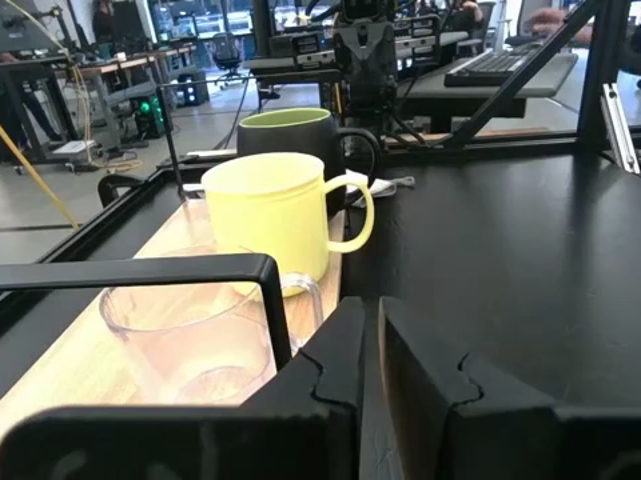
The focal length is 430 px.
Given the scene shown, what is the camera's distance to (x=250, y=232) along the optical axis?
0.296 meters

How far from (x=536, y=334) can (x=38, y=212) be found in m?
3.618

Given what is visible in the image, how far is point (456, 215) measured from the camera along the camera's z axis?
0.518 meters

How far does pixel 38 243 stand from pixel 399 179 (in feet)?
9.196

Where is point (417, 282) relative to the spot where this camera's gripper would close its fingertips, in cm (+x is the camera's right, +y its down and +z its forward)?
(7.8, 1.9, 29.2)

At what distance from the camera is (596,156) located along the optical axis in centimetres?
64.9

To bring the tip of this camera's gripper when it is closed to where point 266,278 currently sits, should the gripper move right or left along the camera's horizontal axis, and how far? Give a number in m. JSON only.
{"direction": "left", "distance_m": 0.026}

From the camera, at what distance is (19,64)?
363.9cm

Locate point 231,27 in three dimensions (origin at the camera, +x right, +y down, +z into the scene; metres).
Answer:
(-0.955, -2.301, 4.698)

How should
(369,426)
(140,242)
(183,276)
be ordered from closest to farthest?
1. (183,276)
2. (369,426)
3. (140,242)

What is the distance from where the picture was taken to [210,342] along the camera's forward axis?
198mm

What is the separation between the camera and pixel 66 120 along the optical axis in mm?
4276

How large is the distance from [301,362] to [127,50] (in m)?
4.983

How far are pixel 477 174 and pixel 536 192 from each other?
0.102m

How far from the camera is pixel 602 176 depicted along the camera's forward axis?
576 millimetres

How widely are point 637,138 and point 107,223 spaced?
0.819 metres

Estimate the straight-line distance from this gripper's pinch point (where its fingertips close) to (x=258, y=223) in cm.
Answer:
19.4

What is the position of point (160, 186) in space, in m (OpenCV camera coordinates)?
(-0.268, -0.091, 0.734)

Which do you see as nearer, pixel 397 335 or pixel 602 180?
pixel 397 335

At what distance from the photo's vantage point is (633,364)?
0.280 metres

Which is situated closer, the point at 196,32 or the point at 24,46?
the point at 24,46

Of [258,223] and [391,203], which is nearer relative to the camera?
[258,223]

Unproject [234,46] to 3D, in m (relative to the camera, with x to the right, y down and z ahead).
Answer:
(-0.940, -2.130, 4.770)

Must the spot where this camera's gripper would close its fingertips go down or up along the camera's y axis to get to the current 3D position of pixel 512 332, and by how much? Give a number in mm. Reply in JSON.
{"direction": "down", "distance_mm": 51}

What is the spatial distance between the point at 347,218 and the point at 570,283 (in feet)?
0.846

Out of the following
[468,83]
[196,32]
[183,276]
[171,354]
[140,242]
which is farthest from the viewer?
[196,32]

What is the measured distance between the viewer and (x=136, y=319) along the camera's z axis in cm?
20.5
